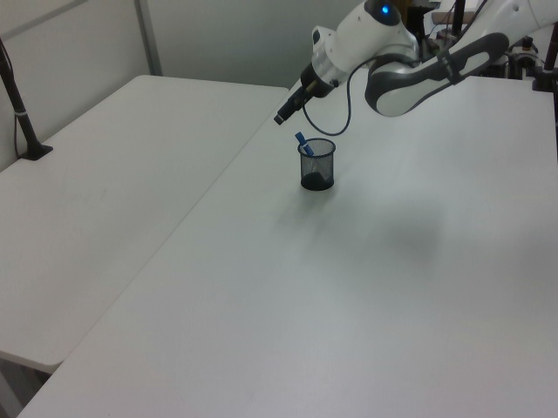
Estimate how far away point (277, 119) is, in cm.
119.2
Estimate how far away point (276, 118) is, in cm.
118.9
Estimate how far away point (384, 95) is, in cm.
97.1
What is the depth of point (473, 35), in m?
0.895
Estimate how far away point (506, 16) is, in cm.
87.3
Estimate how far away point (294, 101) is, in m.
1.111
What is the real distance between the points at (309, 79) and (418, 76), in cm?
24.3
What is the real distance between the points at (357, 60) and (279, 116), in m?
0.235
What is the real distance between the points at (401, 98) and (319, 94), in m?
0.203
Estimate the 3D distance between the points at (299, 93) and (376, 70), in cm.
19.1
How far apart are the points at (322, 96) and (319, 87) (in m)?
0.030
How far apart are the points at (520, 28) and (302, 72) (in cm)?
42.1
